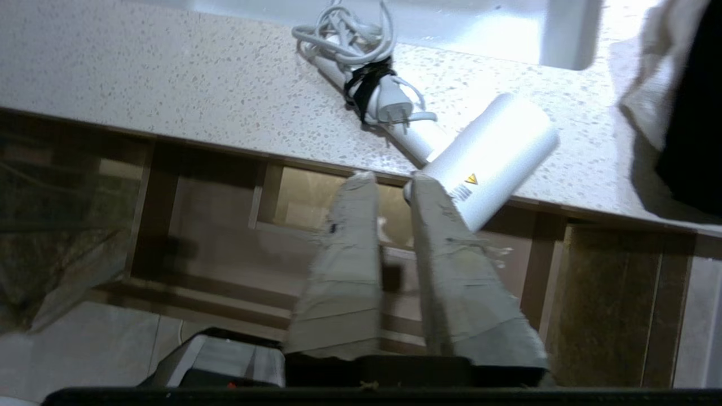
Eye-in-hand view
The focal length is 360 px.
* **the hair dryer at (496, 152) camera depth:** 12.7 in
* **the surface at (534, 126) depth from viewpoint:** 12.9 in
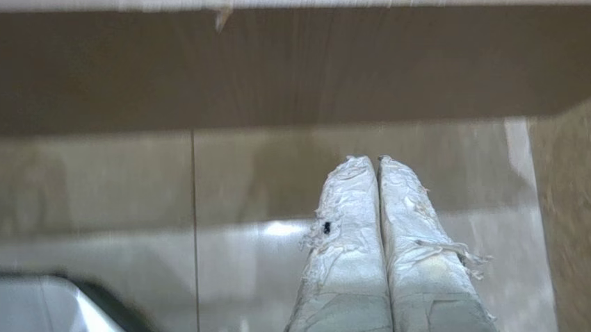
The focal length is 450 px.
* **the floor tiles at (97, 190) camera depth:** 25.8 in
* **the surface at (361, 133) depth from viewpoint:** 27.6 in
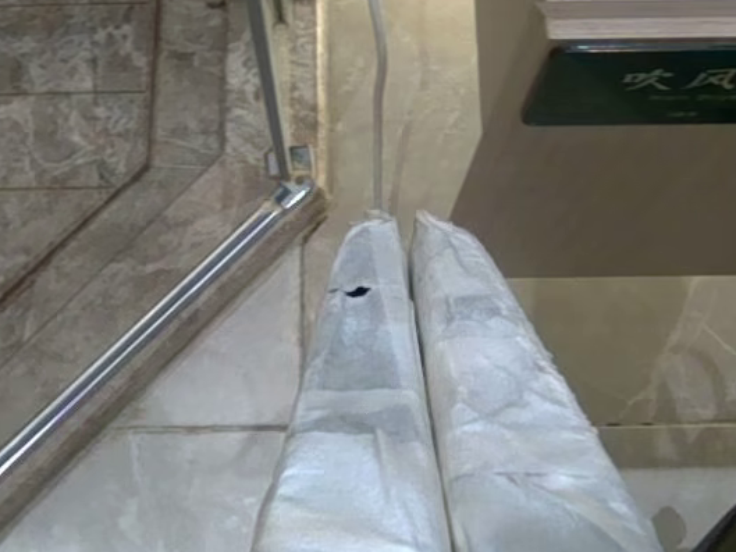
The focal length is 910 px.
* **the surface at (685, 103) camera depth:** 10.4 in
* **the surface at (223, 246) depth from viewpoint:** 24.4 in
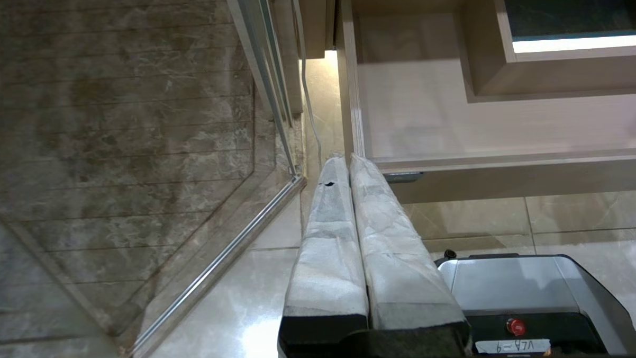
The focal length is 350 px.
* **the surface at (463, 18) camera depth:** 25.9 in
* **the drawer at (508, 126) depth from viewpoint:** 25.3 in
